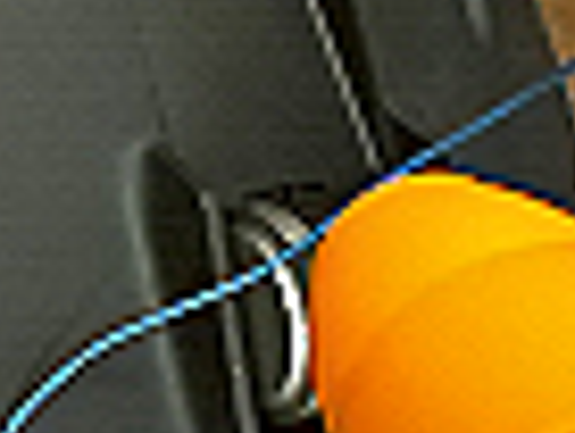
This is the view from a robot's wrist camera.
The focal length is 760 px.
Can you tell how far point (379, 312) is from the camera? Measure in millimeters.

Roughly 164 millimeters from the viewpoint.

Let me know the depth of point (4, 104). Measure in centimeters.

That's 42.5 centimeters.

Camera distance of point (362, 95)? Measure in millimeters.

Depth: 598 millimeters.

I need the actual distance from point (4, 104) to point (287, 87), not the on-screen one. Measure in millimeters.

Close to 229 millimeters.

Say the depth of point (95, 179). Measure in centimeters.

Roughly 44.0 centimeters.

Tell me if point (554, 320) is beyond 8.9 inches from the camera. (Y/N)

N

